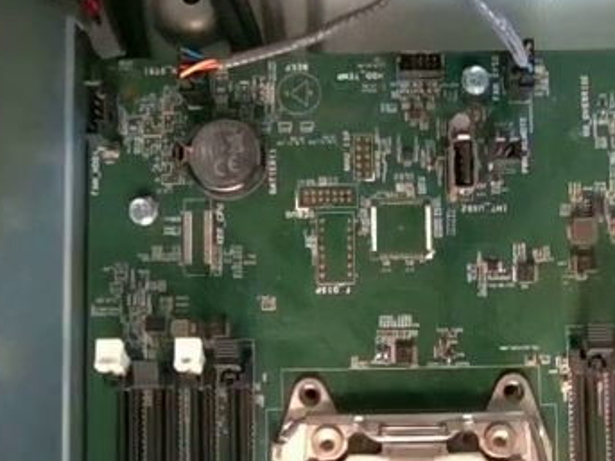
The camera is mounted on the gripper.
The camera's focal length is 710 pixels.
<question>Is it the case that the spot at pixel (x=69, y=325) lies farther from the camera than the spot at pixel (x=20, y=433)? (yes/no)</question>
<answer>yes</answer>
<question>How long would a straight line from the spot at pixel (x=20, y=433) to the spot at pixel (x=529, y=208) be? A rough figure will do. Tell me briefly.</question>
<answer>Between the spot at pixel (x=20, y=433) and the spot at pixel (x=529, y=208), the distance is 6 inches.</answer>
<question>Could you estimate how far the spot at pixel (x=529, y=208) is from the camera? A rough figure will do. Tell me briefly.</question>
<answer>The spot at pixel (x=529, y=208) appears at a camera distance of 8 inches.</answer>
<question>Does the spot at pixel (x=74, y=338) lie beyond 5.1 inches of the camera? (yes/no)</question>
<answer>yes</answer>
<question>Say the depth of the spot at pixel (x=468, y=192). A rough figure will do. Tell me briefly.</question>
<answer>The estimated depth of the spot at pixel (x=468, y=192) from the camera is 8 inches.</answer>
